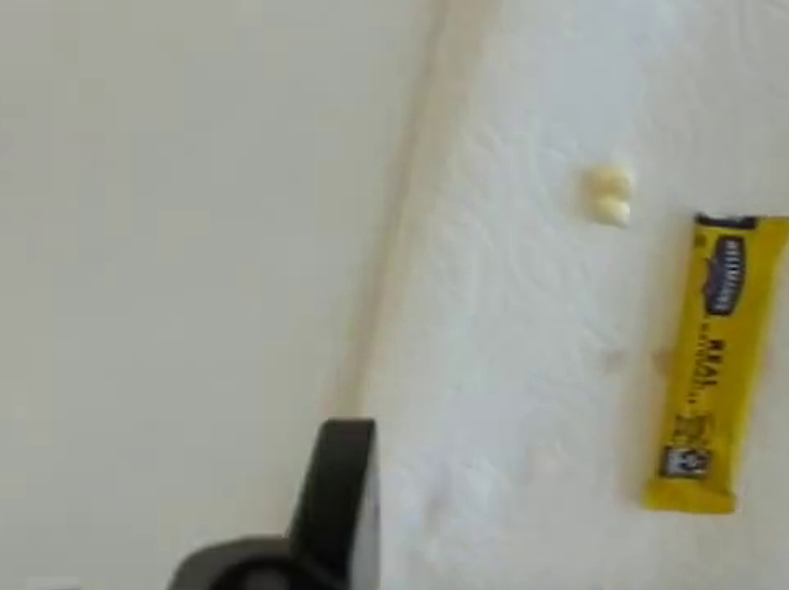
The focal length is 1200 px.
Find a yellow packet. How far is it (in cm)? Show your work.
Position in the image: (738, 241)
Endpoints: (692, 512), (744, 216)
Size in pixels = √((744 − 692)² + (512 − 216)²) = 301 px
Actual size ≈ 9.9 cm
Depth = focal length × actual size / size in pixels = 1200 × 9.9 / 301 = 39.5 cm
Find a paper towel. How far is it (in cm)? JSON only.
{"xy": [738, 20], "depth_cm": 34.2}
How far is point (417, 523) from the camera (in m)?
0.391
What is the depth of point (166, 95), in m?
0.346
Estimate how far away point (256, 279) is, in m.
0.364
